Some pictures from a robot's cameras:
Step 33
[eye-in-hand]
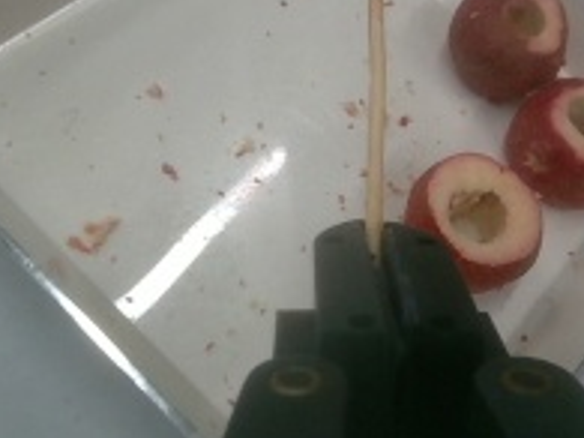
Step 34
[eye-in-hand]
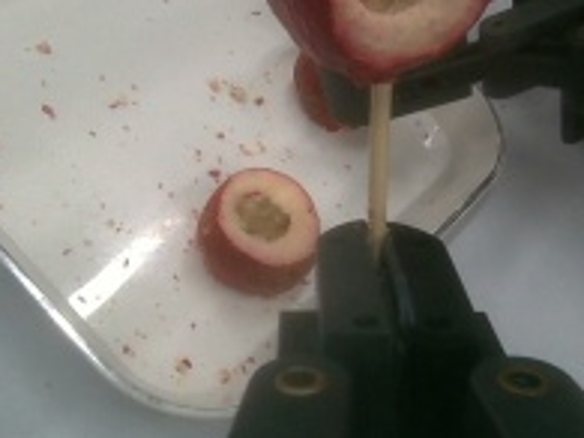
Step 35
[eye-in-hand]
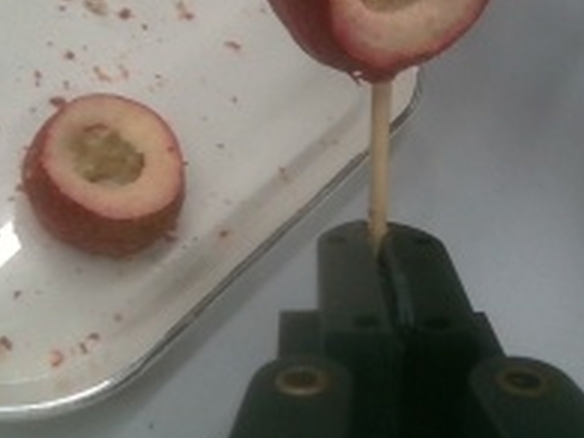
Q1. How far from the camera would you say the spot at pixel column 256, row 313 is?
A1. 14.6 centimeters

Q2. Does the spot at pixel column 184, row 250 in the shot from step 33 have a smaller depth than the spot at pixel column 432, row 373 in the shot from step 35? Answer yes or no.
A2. no

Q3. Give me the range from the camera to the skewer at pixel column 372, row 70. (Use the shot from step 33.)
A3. 16.8 centimeters

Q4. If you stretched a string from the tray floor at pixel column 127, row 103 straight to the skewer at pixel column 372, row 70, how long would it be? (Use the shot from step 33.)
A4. 6.2 centimeters

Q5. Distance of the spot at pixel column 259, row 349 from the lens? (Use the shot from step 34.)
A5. 15.9 centimeters

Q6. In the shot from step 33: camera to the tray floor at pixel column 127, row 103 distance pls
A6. 15.2 centimeters

